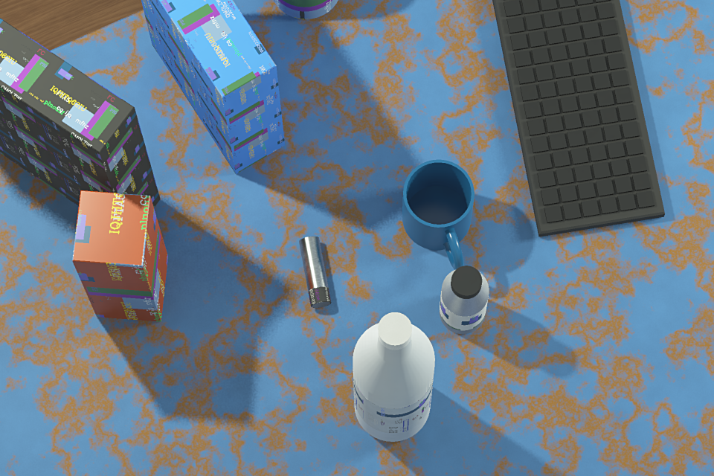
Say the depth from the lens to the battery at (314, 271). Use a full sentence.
The battery at (314, 271) sits 239cm from the camera.
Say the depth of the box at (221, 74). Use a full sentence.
The box at (221, 74) sits 222cm from the camera.
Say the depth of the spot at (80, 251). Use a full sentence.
The spot at (80, 251) sits 220cm from the camera.
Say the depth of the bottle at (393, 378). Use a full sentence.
The bottle at (393, 378) sits 215cm from the camera.
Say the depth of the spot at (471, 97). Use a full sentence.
The spot at (471, 97) sits 246cm from the camera.
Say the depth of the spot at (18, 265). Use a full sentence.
The spot at (18, 265) sits 241cm from the camera.
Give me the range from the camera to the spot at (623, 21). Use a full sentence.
From the viewpoint of this photo, the spot at (623, 21) is 247cm away.
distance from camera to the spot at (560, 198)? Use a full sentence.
The range from the camera to the spot at (560, 198) is 241cm.
